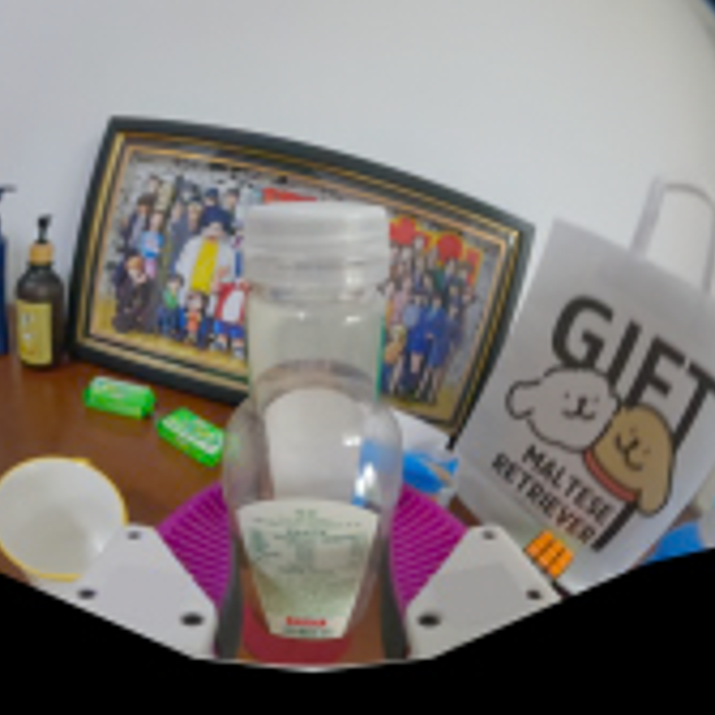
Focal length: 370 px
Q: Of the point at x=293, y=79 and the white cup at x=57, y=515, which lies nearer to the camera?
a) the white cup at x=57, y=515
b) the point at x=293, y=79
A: a
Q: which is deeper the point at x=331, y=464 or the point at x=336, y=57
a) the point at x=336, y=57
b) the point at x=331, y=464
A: a
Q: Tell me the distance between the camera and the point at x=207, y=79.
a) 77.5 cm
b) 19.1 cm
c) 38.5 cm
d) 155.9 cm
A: c
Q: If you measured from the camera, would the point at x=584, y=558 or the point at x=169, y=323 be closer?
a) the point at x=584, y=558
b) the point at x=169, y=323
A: a
